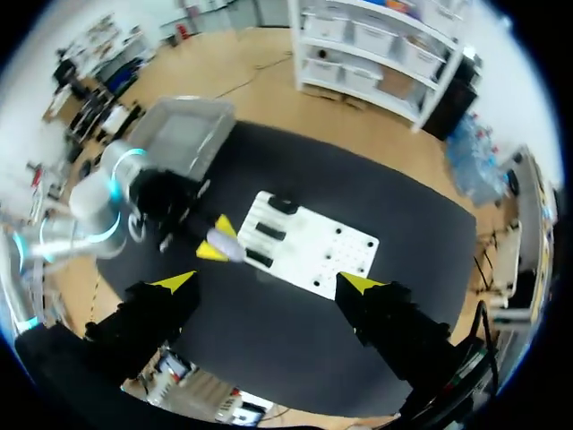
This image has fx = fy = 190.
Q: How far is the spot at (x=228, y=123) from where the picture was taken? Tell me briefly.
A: 47.1 centimeters from the camera.
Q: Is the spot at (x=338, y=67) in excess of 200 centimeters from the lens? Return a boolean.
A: false
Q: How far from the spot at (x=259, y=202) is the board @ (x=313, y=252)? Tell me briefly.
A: Close to 16.4 centimeters.
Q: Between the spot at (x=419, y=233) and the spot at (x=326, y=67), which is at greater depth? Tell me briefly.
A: The spot at (x=326, y=67) sits farther back.
